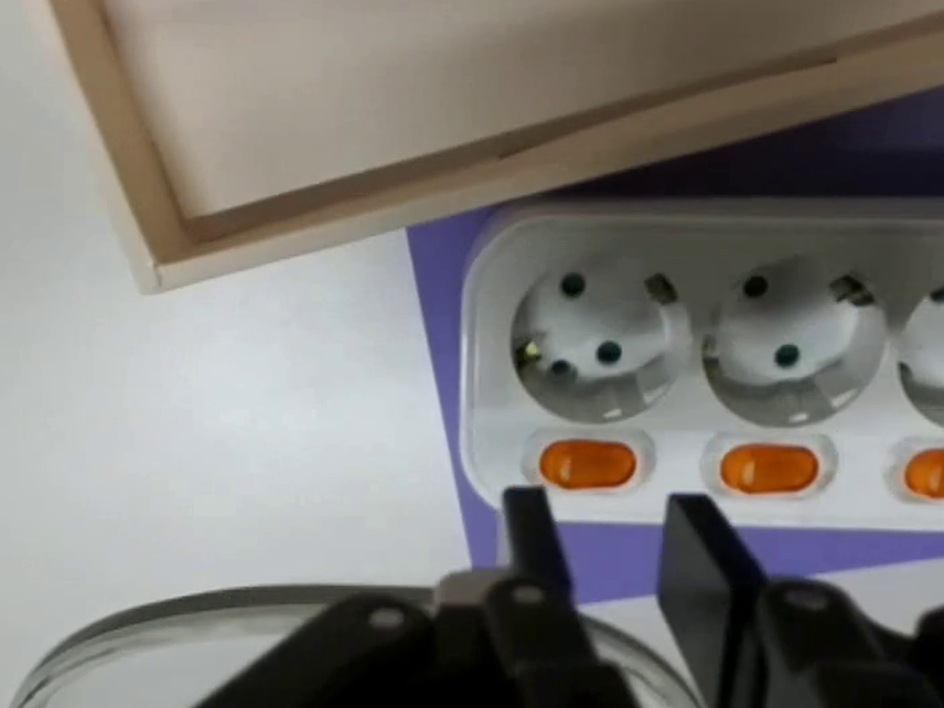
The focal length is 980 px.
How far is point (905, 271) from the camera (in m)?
0.214
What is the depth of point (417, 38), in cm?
23.0
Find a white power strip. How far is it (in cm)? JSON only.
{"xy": [495, 394], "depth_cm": 22.7}
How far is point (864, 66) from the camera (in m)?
0.216
